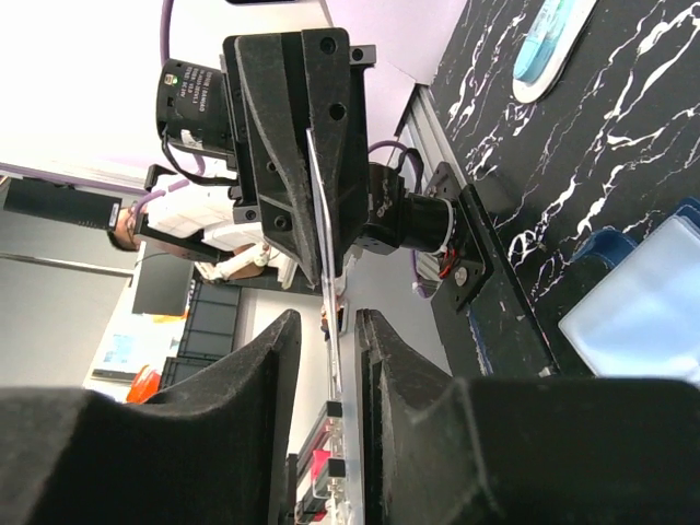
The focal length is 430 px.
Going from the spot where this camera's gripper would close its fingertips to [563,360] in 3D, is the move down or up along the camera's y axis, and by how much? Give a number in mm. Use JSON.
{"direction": "down", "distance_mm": 49}

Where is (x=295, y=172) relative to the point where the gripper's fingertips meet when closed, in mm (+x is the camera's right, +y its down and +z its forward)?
(-15, -57, 35)

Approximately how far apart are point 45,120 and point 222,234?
1.337ft

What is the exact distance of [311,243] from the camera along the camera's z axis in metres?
0.171

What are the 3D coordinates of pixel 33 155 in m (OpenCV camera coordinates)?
(-0.532, -0.185, 0.712)

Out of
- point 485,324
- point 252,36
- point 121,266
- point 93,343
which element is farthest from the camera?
point 121,266

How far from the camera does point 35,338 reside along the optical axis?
2.571 meters

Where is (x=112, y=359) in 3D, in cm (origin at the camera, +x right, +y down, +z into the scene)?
(-141.6, 55.0, 253.2)

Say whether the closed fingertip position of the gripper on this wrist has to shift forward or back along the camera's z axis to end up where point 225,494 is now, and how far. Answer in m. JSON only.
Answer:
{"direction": "back", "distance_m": 0.090}

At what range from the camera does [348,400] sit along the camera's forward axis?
0.771 m

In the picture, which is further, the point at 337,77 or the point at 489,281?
the point at 489,281

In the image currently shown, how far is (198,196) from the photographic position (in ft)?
1.406

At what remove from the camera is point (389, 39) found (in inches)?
24.28

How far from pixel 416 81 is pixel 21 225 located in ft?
10.957

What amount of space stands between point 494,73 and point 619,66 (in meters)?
0.183

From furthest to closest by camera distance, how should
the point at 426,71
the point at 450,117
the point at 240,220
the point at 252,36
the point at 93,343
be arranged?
the point at 93,343 → the point at 426,71 → the point at 450,117 → the point at 240,220 → the point at 252,36

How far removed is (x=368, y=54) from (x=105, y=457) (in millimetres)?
227

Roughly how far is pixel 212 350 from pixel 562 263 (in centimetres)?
240.6

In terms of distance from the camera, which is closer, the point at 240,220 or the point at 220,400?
the point at 220,400

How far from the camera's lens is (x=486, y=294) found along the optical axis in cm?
41.0

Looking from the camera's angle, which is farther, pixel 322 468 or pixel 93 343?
pixel 93 343

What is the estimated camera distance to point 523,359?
13.58 inches

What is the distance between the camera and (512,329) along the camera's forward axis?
36.3 cm

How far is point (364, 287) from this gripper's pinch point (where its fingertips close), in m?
0.651

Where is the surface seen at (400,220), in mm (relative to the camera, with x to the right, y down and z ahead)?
(52, -48, 448)

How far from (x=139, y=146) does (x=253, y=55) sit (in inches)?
24.11

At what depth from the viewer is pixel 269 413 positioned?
0.079m
